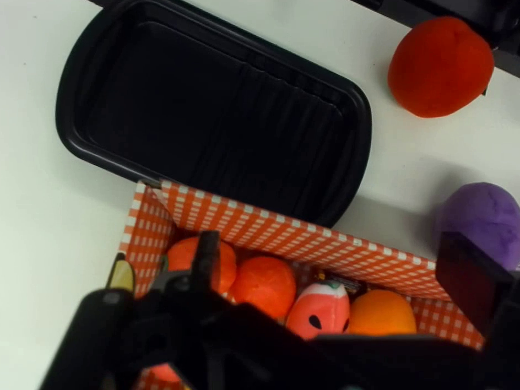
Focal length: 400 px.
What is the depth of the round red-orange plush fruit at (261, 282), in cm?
30.6
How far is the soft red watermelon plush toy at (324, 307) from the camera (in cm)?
30.5
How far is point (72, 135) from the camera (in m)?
0.317
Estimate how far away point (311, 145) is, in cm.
36.0
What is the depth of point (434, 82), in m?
0.324
